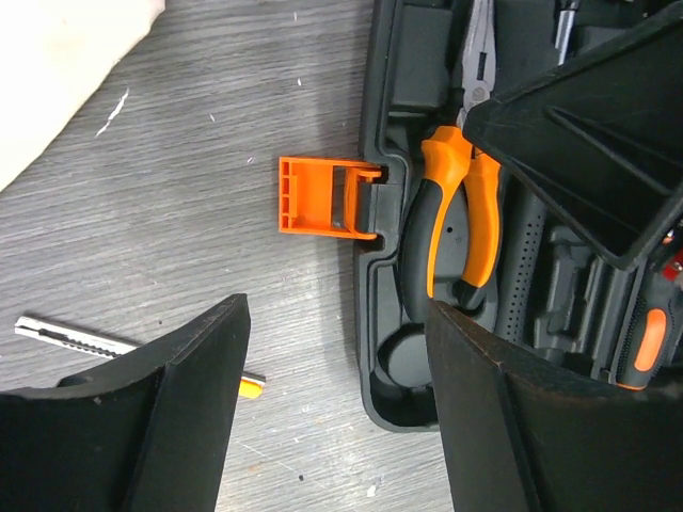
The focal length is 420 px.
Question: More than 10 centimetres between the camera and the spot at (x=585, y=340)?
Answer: yes

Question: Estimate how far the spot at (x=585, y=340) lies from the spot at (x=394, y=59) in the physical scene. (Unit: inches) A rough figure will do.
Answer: Roughly 8 inches in a straight line.

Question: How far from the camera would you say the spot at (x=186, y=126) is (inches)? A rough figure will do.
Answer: About 7 inches from the camera.

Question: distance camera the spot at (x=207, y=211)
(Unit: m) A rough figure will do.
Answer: About 0.20 metres from the camera.

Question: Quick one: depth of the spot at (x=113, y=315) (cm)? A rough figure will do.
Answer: That's 21 centimetres.

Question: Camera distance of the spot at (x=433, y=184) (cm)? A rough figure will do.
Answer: About 18 centimetres.

